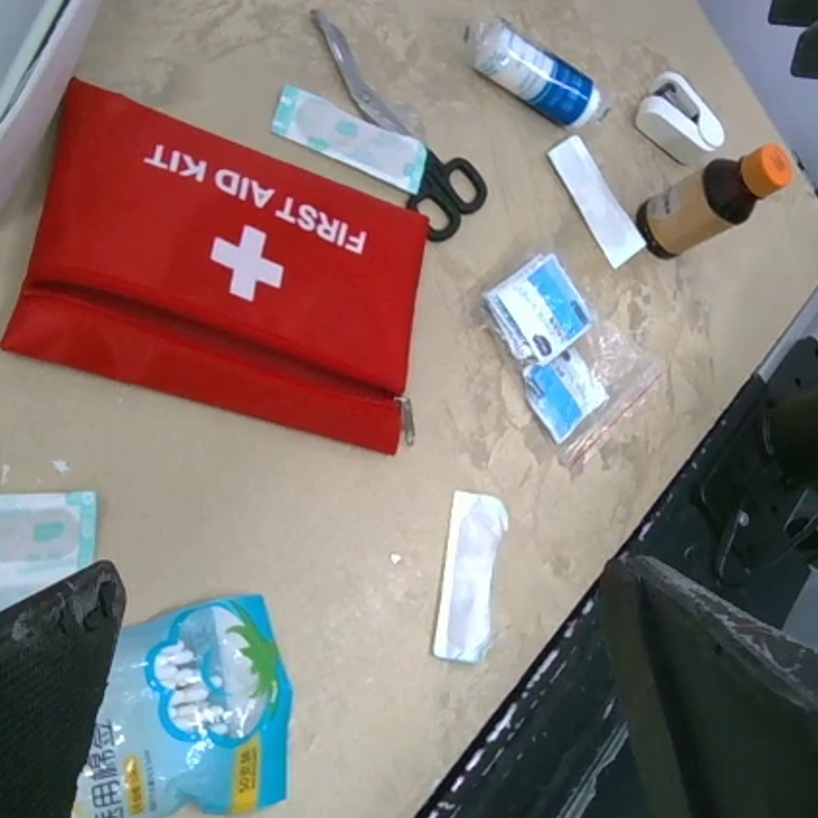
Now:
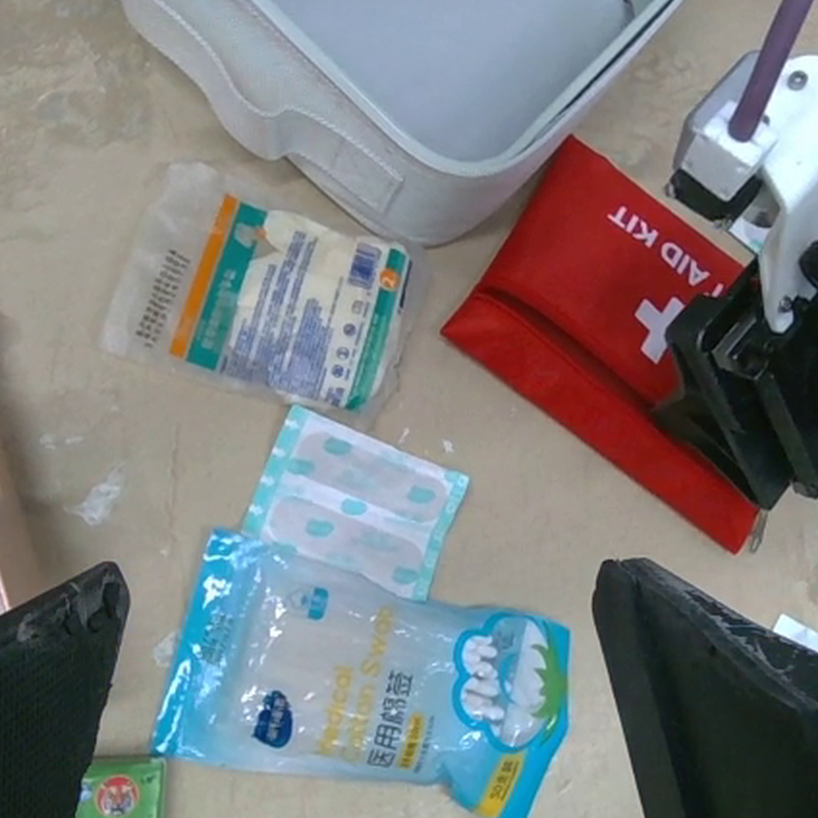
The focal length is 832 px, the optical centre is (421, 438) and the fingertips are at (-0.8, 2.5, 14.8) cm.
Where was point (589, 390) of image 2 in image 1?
[189, 353]
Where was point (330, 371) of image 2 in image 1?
out of view
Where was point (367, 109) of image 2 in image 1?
out of view
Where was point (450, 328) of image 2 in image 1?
[10, 340]
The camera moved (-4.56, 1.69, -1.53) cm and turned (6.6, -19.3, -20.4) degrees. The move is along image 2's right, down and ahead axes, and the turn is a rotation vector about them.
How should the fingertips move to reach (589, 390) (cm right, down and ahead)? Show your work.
In image 1: (189, 353)
Lens distortion: small
Corrected for the turn = (189, 353) rotated by (-6.6, 19.3, 20.4) degrees = (496, 425)
Shift in x = 496 - 589 = -93 px
Pixels from centre = 496 - 421 = 75 px
Depth = (focal length * move right - pixels from centre * move ahead) / shift = (832 * (-4.56) - 75 * (-1.53)) / (-93) = (-3793.92 - (-114.75)) / (-93) = -3679.17 / (-93) = 39.6 cm
Right of the camera = (x - centre x) * depth / focal length = (589 - 421) * 39.6 / 832 = 8.0 cm
Down from the camera = (y - centre y) * depth / focal length = (390 - 438) * 39.6 / 832 = -2.3 cm
From the fingertips = (right, down, depth) - fingertips = (8.0, -2.3, 39.6) - (-0.8, 2.5, 14.8) = (8.8, -4.8, 24.8) cm
Between the fingers? no
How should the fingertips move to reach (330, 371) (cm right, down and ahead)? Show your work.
In image 1: out of view, so can't triangulate
Depth by eye ≈ 37.0 cm
Right of the camera = (x - centre x) * depth / focal length = (330 - 421) * 37.0 / 832 = -4.0 cm
Down from the camera = (y - centre y) * depth / focal length = (371 - 438) * 37.0 / 832 = -3.0 cm
From the fingertips = (right, down, depth) - fingertips = (-4.0, -3.0, 37.0) - (-0.8, 2.5, 14.8) = (-3.2, -5.5, 22.2) cm
Between the fingers? no
